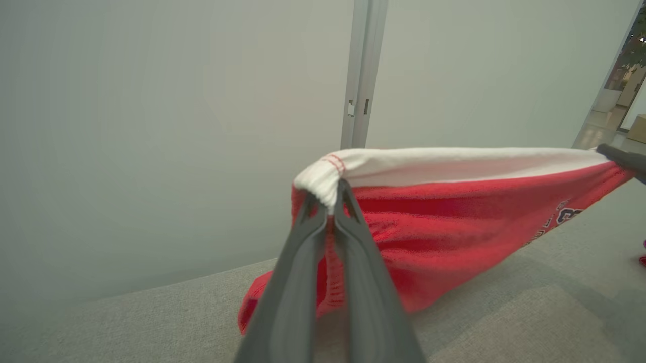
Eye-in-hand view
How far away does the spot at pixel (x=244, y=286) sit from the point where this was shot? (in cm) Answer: The spot at pixel (x=244, y=286) sits about 24.3cm away.
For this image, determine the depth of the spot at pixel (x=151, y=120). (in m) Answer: Looks like 0.324m.
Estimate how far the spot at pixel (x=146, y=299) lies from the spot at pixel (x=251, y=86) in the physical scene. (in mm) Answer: I get 278mm.
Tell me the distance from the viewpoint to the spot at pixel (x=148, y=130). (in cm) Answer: Somewhere near 32.8cm.
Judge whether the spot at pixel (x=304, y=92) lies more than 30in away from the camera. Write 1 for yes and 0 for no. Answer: 0
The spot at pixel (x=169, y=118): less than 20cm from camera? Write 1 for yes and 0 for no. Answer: 0
